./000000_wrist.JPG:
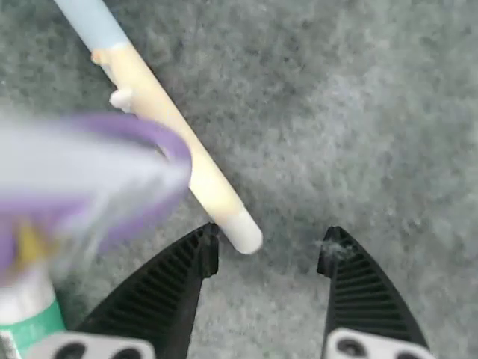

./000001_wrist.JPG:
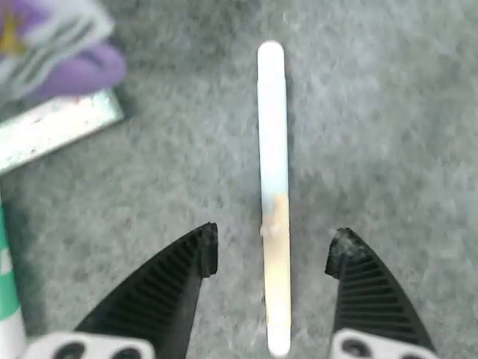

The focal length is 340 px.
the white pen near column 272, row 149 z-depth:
5.8 inches
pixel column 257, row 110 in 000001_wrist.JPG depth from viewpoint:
5.9 inches
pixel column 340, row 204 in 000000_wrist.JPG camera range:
4.9 inches
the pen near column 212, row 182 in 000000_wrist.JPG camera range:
4.6 inches
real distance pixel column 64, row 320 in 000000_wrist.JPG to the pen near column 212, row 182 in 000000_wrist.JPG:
3.2 inches
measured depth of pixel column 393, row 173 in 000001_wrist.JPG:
6.3 inches
